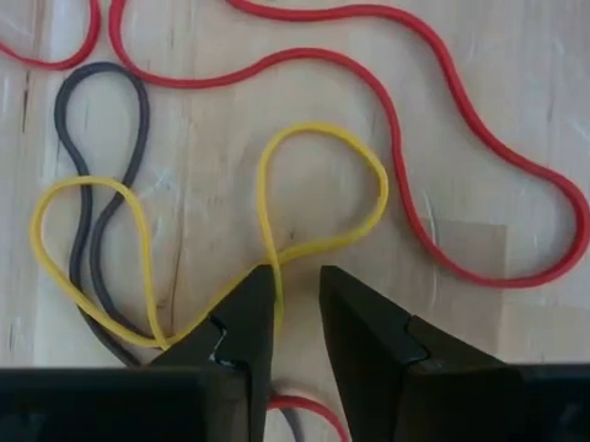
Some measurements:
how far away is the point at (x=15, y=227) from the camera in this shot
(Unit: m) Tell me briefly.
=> The estimated depth of the point at (x=15, y=227) from the camera is 0.118 m.
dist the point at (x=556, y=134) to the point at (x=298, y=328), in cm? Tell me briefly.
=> The real-world distance between the point at (x=556, y=134) and the point at (x=298, y=328) is approximately 8.3 cm.
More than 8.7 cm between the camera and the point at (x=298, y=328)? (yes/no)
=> Yes
